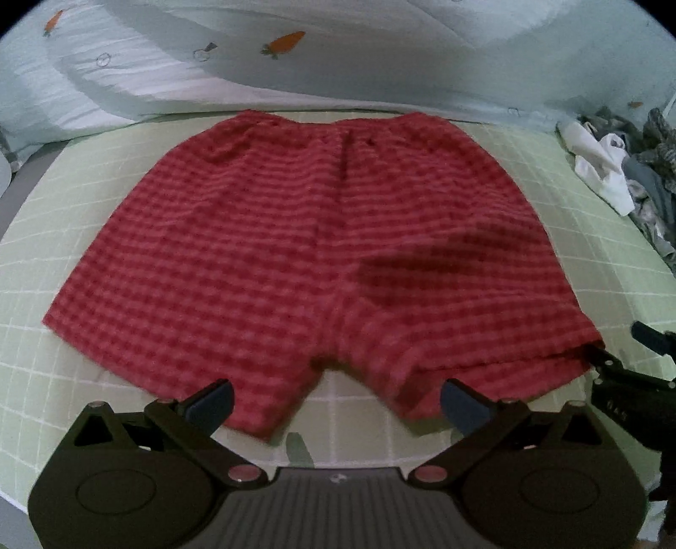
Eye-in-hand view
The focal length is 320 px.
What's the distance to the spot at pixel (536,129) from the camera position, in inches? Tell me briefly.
Looks like 17.5 in.
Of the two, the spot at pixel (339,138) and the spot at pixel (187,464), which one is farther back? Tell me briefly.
Farther: the spot at pixel (339,138)
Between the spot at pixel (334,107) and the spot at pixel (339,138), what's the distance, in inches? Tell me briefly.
approx 5.0 in
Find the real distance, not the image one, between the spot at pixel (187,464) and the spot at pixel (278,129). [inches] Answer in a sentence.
The distance is about 14.4 in.
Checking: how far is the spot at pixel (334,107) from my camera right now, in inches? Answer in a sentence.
The camera is 15.8 in from the spot at pixel (334,107).
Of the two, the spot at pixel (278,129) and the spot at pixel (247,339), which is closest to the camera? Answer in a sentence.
The spot at pixel (247,339) sits closer.
